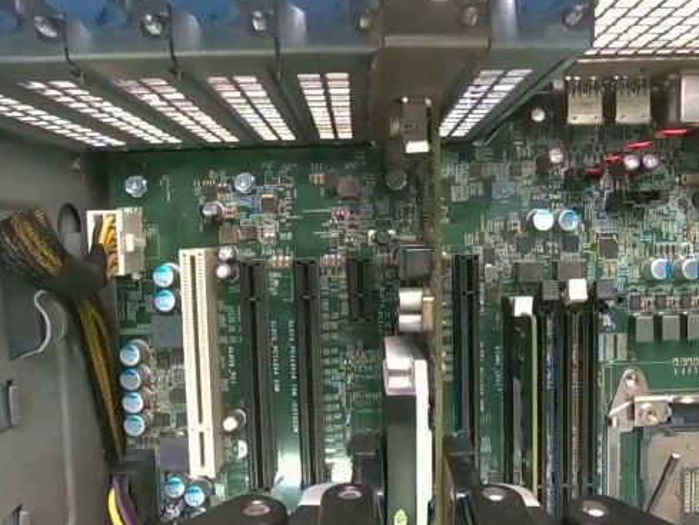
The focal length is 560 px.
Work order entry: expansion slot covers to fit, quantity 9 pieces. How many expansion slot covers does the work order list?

The work order lists 9 pieces.

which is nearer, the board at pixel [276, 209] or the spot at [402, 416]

spot at [402, 416]

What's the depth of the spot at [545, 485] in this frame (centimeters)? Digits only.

21.8

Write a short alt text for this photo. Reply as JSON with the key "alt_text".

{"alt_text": "A gripper holds an expansion card edge-on over a green motherboard inside an open computer case."}

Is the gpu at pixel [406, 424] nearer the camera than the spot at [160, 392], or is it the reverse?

gpu at pixel [406, 424]

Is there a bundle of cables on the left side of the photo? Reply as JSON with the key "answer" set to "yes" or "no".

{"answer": "yes"}

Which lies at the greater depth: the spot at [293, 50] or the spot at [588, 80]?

spot at [588, 80]

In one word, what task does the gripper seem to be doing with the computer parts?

Assembly

